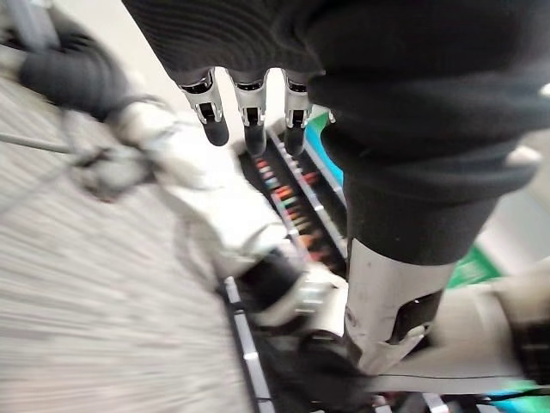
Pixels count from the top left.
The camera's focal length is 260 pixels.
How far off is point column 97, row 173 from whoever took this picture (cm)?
25.5 centimetres.

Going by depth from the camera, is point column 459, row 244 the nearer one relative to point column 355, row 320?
Yes.

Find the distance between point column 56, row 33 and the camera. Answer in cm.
21.4 centimetres.

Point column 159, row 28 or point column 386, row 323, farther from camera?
Point column 386, row 323.

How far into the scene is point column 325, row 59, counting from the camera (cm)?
6.1 centimetres.

